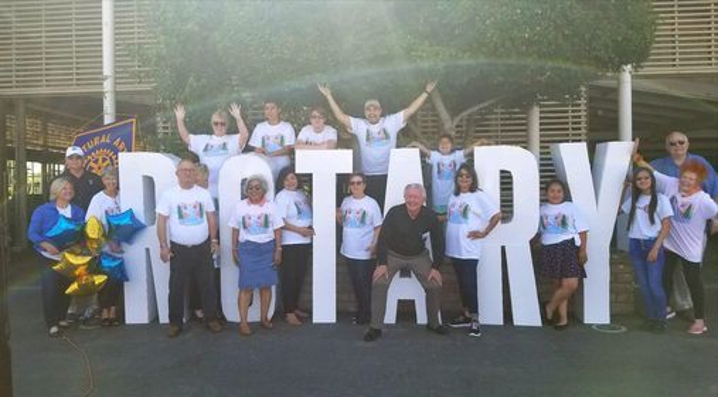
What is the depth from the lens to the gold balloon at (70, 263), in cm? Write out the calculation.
Edges: (53, 267), (89, 267)
Physical size across the view ≈ 34.6 cm
Size in pixels = 89 - 53 = 36 px
Focal length ≈ 620 px
Depth = focal length · physical size / size in pixels = 620 · 34.6 / 36 = 595.9 cm
